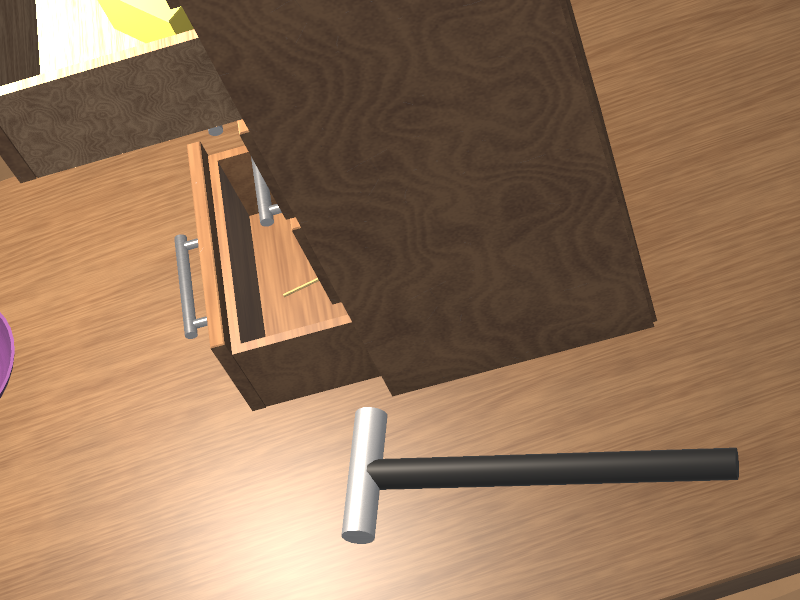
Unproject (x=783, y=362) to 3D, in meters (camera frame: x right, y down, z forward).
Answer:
(0.306, 0.050, 1.589)

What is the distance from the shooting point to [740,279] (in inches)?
64.49

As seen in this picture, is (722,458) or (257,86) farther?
(722,458)

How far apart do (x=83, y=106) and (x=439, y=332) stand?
0.392 m

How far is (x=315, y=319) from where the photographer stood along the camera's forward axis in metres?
1.709

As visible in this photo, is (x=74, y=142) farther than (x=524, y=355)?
No

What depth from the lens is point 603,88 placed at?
5.818 feet

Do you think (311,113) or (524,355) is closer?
(311,113)

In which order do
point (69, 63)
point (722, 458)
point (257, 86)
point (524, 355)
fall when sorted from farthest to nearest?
1. point (524, 355)
2. point (722, 458)
3. point (69, 63)
4. point (257, 86)

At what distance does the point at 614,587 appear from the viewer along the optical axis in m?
1.527

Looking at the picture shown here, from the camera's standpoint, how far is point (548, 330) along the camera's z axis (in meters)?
1.615

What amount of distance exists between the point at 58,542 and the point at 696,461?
53.9cm

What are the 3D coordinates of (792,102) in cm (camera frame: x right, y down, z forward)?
(33.7, -17.0, 171.5)

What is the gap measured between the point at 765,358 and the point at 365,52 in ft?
1.572

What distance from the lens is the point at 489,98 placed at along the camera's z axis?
1358mm

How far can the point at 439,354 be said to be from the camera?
63.81 inches

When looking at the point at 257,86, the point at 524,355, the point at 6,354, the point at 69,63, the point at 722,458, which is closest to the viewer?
the point at 257,86

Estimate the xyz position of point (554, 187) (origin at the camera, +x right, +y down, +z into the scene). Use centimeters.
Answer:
(11.3, -8.2, 145.4)

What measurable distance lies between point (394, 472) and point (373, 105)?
0.370 meters

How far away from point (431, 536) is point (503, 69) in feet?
1.406

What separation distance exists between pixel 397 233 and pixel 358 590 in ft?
0.987

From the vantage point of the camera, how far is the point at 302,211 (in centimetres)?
143.2

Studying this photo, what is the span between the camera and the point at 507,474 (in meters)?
1.574
